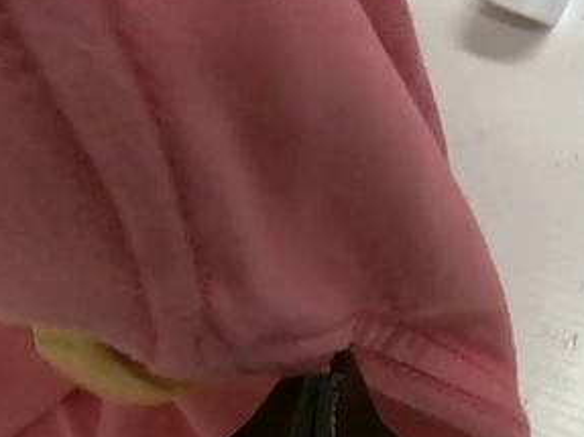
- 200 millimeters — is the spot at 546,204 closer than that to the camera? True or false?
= False
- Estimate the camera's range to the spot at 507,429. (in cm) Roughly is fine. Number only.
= 20
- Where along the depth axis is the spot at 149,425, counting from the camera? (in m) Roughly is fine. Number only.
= 0.23
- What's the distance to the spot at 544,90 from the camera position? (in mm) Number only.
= 302
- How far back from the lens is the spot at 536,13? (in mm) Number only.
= 299
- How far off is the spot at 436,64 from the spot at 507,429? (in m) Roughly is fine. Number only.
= 0.17
